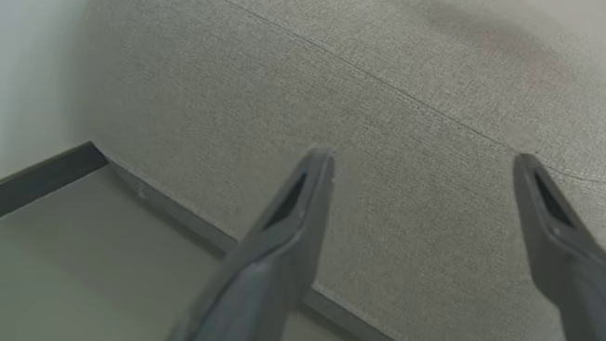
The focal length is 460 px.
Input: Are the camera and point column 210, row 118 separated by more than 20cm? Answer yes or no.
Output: yes
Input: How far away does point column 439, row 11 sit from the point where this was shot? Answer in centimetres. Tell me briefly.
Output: Maybe 38.7cm.
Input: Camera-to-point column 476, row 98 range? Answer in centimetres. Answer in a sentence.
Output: Its depth is about 31.7cm.
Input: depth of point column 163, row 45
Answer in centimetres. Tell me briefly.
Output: Estimated at 43.6cm.
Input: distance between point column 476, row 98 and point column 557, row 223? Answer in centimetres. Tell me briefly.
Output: Looks like 26.1cm.
